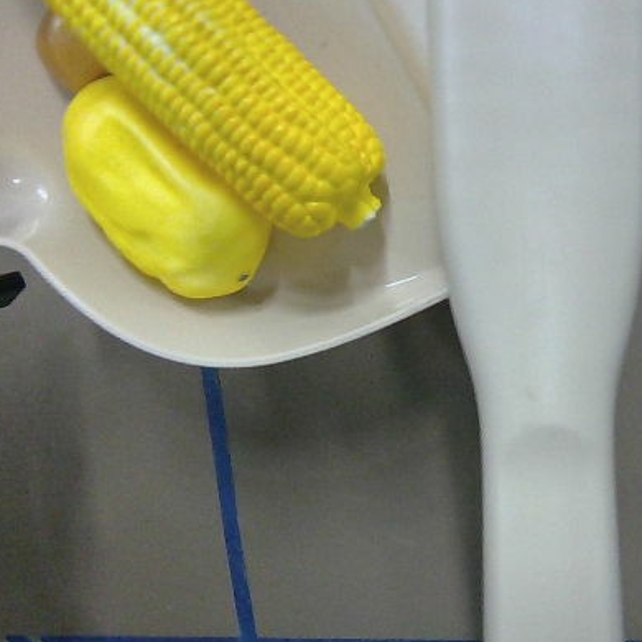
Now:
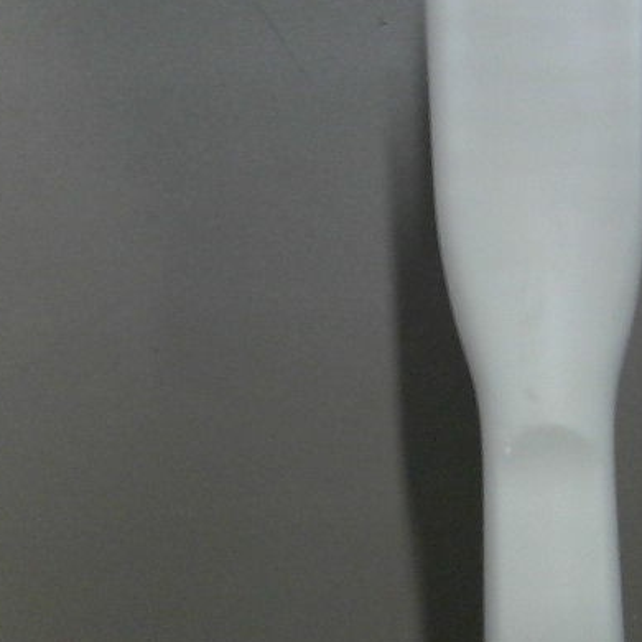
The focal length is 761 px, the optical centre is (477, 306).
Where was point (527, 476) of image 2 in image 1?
moved
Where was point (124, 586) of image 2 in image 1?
out of view
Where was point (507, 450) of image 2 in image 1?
moved
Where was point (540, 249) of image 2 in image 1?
moved
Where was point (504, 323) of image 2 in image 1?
moved
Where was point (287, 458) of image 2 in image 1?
out of view
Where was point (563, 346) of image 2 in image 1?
moved
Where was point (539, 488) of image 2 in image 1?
moved
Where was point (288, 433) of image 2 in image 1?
out of view
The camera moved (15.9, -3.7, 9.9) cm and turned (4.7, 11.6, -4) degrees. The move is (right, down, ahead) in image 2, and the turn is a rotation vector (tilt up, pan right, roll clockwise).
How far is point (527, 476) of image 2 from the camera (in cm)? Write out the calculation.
Match in image 1: it moved, so can't triangulate
Depth ≈ 14.4 cm
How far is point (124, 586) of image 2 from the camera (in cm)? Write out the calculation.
Match in image 1: out of view, so can't triangulate
Depth ≈ 26.0 cm
